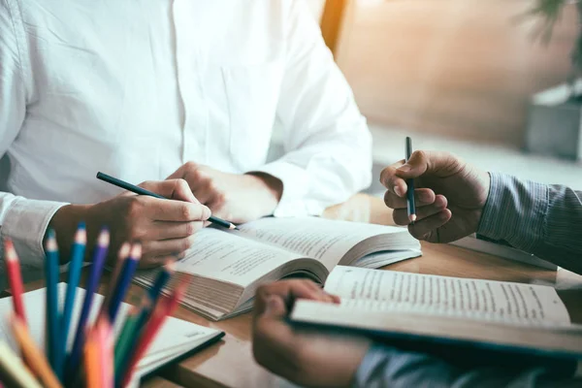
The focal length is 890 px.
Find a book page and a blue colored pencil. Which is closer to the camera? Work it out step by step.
Book page: pixel (449, 295), depth ≈ 80.5 cm
Blue colored pencil: pixel (73, 286), depth ≈ 60.8 cm
Depths: 60.8 < 80.5
Answer: blue colored pencil
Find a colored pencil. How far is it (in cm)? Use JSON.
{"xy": [89, 300], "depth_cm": 60.0}
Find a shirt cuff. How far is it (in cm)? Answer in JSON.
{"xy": [514, 211], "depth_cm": 97.0}
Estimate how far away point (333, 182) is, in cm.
124.5
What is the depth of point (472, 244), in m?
1.053
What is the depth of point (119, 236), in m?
0.907
